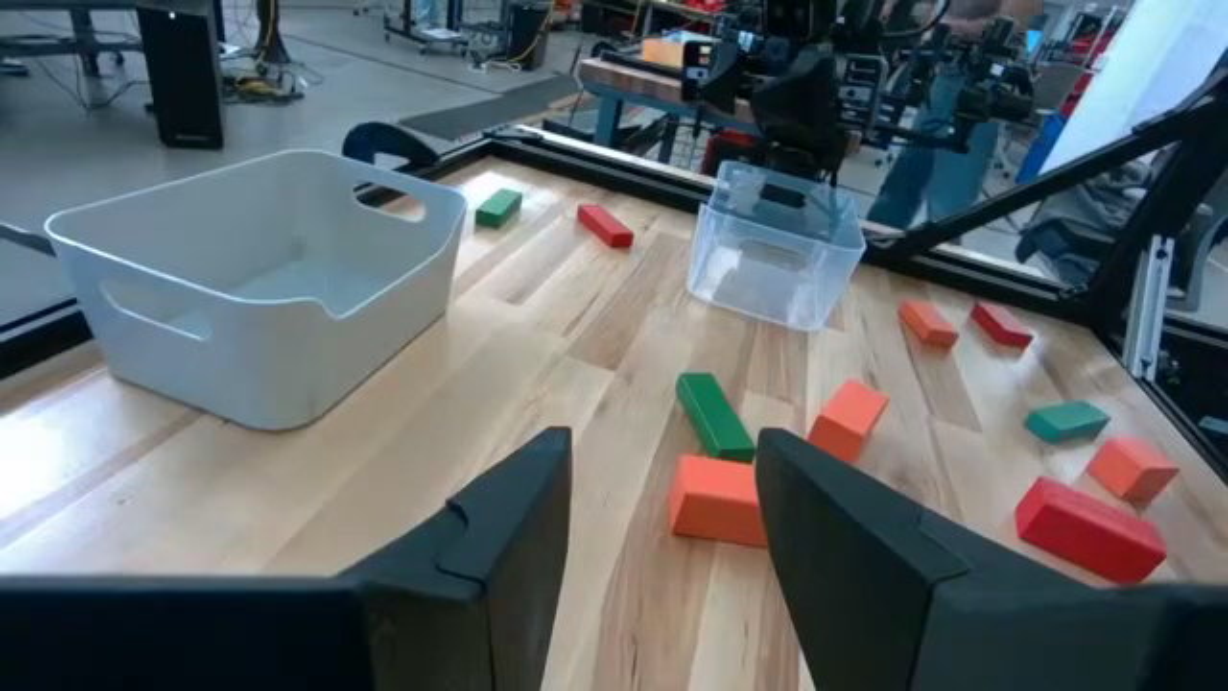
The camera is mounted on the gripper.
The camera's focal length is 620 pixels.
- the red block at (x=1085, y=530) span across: 1.5 in
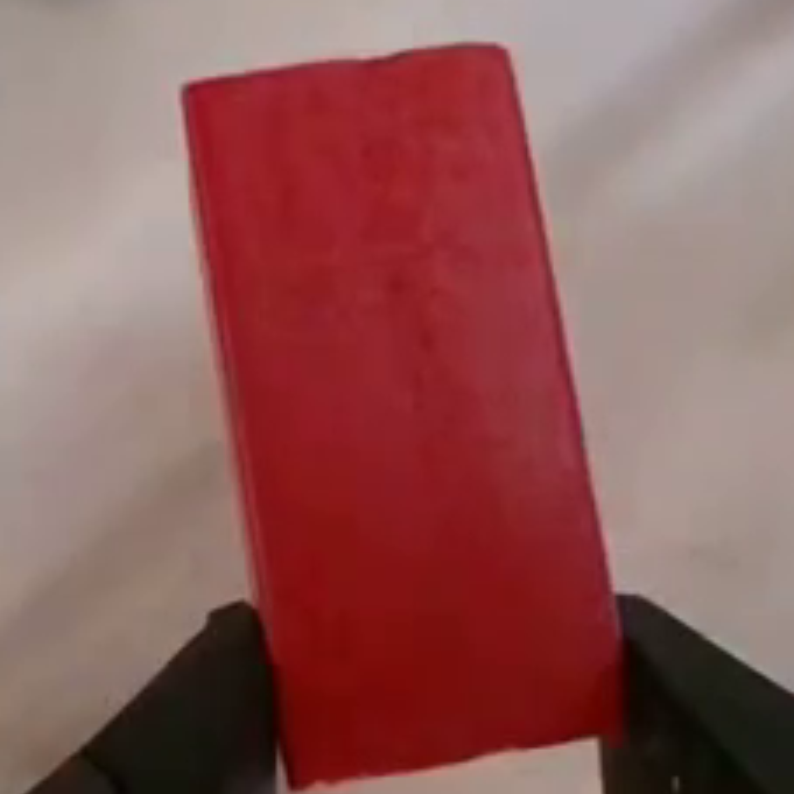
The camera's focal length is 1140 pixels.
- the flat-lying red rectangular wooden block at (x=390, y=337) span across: 1.2 in
